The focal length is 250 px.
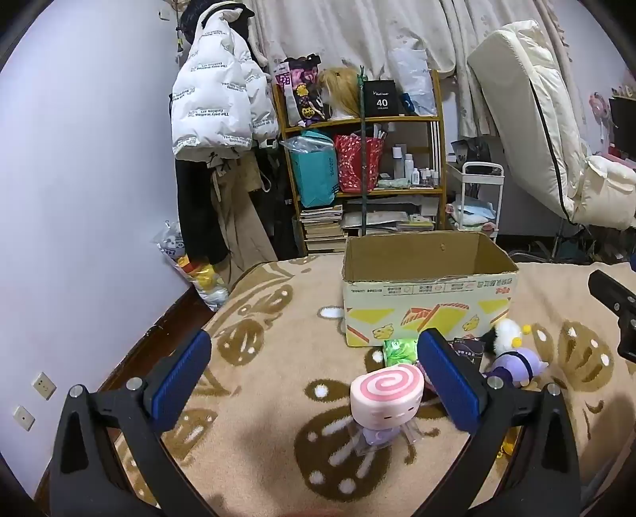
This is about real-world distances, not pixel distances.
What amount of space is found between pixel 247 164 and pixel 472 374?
3.647 feet

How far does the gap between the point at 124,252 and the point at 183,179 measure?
0.406 m

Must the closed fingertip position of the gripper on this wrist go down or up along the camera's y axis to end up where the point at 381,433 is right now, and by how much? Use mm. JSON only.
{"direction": "down", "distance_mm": 152}

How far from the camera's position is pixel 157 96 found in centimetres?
83.9

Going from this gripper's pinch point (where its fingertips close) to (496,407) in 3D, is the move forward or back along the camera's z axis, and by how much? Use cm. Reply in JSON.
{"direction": "back", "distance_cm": 8.3}

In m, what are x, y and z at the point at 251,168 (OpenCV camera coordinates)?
(-0.283, -0.410, 1.021)

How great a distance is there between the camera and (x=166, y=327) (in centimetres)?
103.3

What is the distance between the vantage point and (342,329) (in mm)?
365

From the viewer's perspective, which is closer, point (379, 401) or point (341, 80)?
point (379, 401)

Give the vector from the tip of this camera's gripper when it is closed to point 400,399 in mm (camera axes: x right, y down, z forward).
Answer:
(82, 98, 66)

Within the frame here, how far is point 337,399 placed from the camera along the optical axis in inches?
10.31

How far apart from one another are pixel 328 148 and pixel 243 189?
409 mm

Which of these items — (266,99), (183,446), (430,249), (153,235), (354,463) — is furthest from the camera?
(153,235)

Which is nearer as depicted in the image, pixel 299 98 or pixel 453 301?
pixel 453 301

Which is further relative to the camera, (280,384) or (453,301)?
(280,384)

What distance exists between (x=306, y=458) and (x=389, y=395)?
116 mm

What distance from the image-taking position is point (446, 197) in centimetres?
97.8

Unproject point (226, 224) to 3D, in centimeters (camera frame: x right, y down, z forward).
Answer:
(-39.4, -15.8, 103.8)

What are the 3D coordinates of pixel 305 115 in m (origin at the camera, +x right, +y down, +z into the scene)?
(-0.037, -0.607, 0.908)

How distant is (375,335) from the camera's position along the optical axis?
0.309m

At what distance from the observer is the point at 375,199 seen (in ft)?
3.557

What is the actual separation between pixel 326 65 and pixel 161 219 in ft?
3.564

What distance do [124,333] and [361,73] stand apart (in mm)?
1501

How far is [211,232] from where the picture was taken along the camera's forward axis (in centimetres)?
97.9

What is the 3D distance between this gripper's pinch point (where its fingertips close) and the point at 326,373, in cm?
20.3

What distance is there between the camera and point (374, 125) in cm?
88.1

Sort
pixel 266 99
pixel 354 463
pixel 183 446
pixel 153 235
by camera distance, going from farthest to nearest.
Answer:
pixel 153 235
pixel 266 99
pixel 183 446
pixel 354 463
